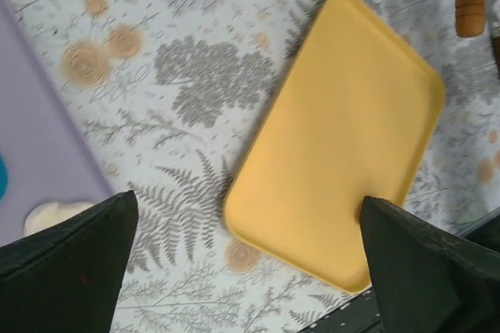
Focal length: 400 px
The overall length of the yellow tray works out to thirty-one centimetres.
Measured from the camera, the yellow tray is forty-seven centimetres away.
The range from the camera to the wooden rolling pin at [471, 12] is forty-two centimetres.
